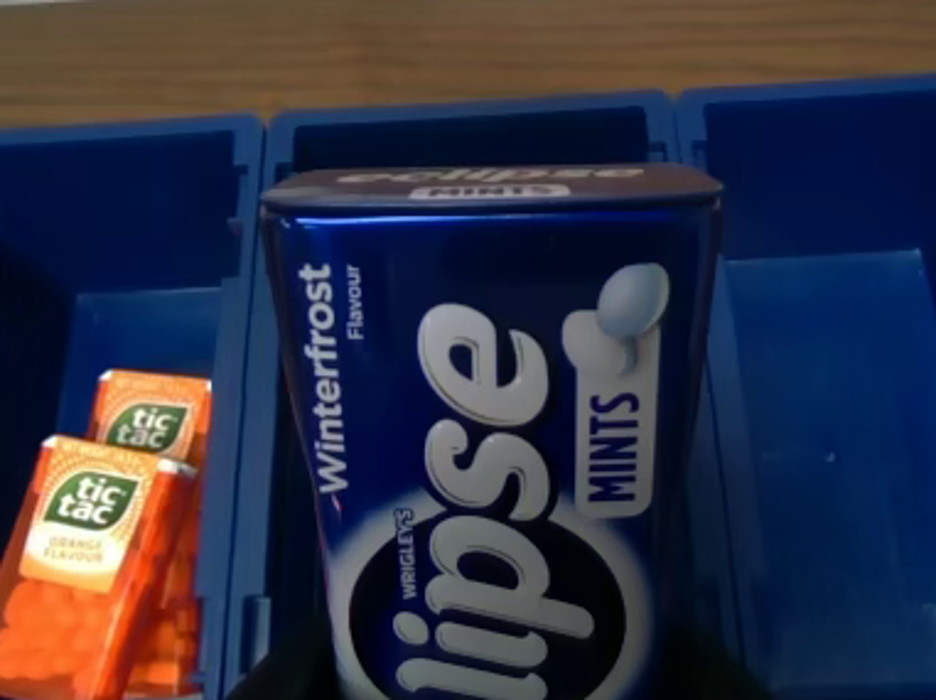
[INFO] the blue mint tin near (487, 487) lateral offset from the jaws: 0.3 cm left.
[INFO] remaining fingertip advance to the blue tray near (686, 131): 12.2 cm.
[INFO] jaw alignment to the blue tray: 3.7 cm right and 3.4 cm up.
